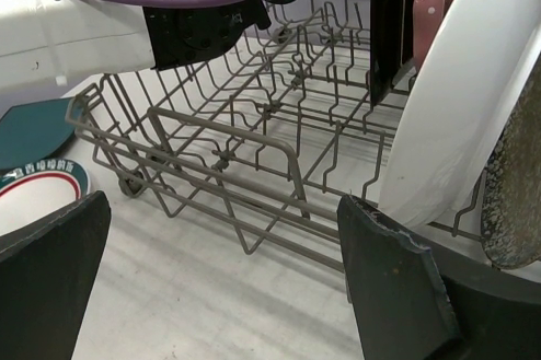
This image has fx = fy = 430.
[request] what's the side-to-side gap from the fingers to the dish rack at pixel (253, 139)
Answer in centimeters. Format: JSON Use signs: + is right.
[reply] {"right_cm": 1.4}
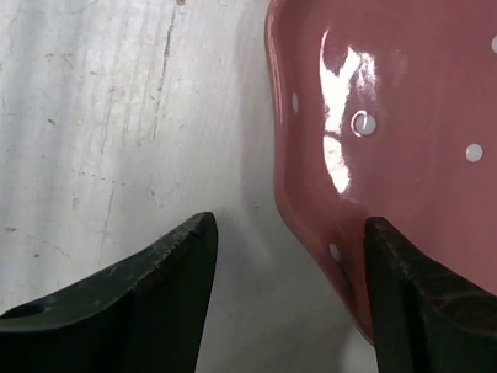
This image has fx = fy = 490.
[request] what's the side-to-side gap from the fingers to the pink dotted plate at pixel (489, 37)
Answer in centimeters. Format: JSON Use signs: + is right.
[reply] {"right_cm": 6.4}
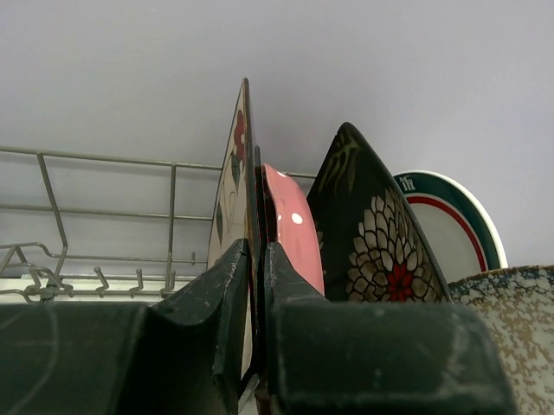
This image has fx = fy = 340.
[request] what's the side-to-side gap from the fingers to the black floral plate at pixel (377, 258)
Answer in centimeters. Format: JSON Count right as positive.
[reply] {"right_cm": 8.5}
